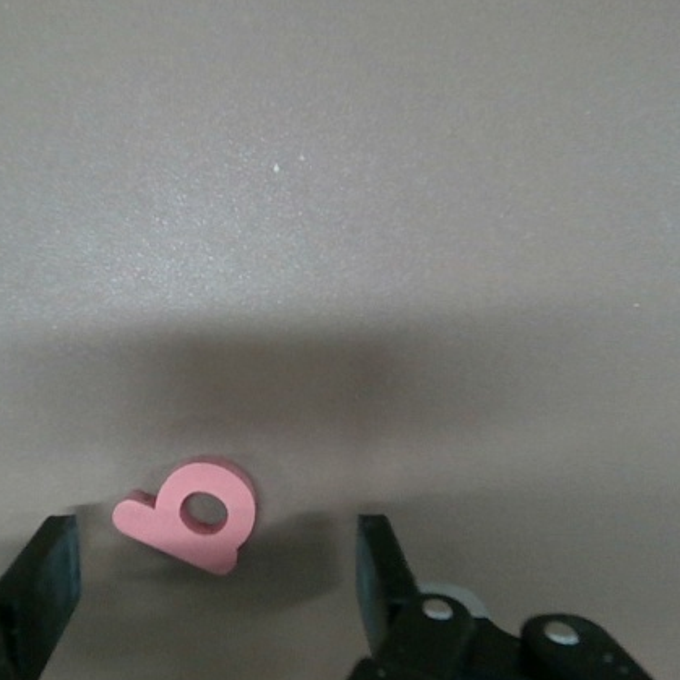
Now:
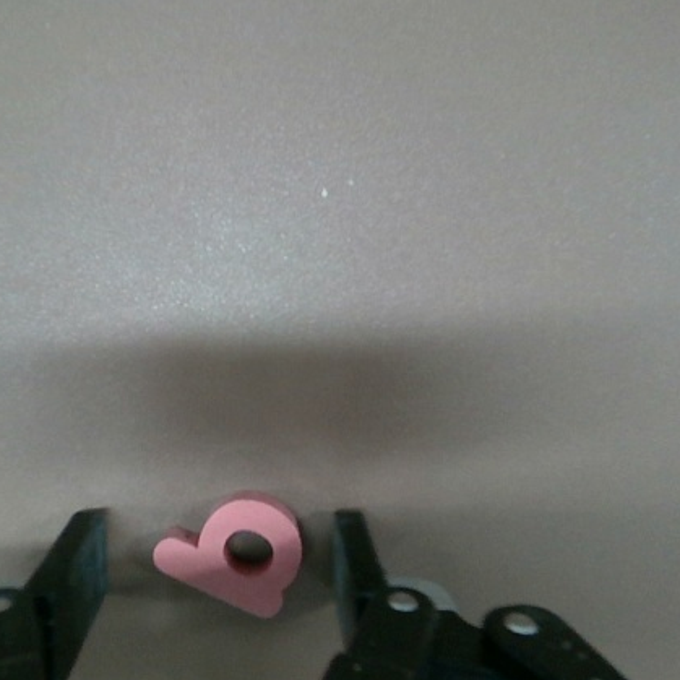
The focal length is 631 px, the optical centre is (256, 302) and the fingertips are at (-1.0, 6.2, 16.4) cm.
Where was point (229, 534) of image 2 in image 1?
[186, 496]
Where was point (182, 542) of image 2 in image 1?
[140, 504]
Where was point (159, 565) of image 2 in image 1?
[117, 525]
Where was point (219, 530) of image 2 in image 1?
[176, 492]
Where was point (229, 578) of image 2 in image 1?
[185, 537]
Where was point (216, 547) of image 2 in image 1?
[173, 507]
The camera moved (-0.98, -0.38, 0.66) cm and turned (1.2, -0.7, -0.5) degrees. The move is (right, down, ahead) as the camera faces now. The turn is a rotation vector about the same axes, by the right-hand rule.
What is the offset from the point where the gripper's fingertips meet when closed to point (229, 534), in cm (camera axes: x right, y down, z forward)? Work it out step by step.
In image 1: (186, 496)
Lens distortion: small
Corrected for the turn = (186, 496) rotated by (-1.2, 0.7, 0.5) degrees = (192, 510)
Shift in x = 192 − 229 = -37 px
Pixels from centre = 192 − 256 = -64 px
Depth = (focal length × move right − pixels from centre × move ahead) ÷ shift = (631 × (-0.98) − (-64) × 0.66) ÷ (-37) = (-618.38 − (-42.24)) ÷ (-37) = -576.14 ÷ (-37) = 15.6 cm
Right of the camera = (x − centre x) × depth ÷ focal length = (229 − 256) × 15.6 ÷ 631 = -0.7 cm
Down from the camera = (y − centre y) × depth ÷ focal length = (534 − 302) × 15.6 ÷ 631 = 5.7 cm
From the fingertips = (right, down, depth) − fingertips = (-0.7, 5.7, 15.6) − (-1.0, 6.2, 16.4) = (0.3, -0.5, -0.8) cm
Between the fingers? yes
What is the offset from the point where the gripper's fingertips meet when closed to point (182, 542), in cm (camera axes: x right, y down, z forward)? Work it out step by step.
In image 1: (140, 504)
Lens distortion: small
Corrected for the turn = (140, 504) rotated by (-1.2, 0.7, 0.5) degrees = (145, 517)
Shift in x = 145 − 182 = -37 px
Pixels from centre = 145 − 256 = -111 px
Depth = (focal length × move right − pixels from centre × move ahead) ÷ shift = (631 × (-0.98) − (-111) × 0.66) ÷ (-37) = (-618.38 − (-73.26)) ÷ (-37) = -545.12 ÷ (-37) = 14.7 cm
Right of the camera = (x − centre x) × depth ÷ focal length = (182 − 256) × 14.7 ÷ 631 = -1.7 cm
Down from the camera = (y − centre y) × depth ÷ focal length = (542 − 302) × 14.7 ÷ 631 = 5.6 cm
From the fingertips = (right, down, depth) − fingertips = (-1.7, 5.6, 14.7) − (-1.0, 6.2, 16.4) = (-0.7, -0.6, -1.7) cm
Between the fingers? yes
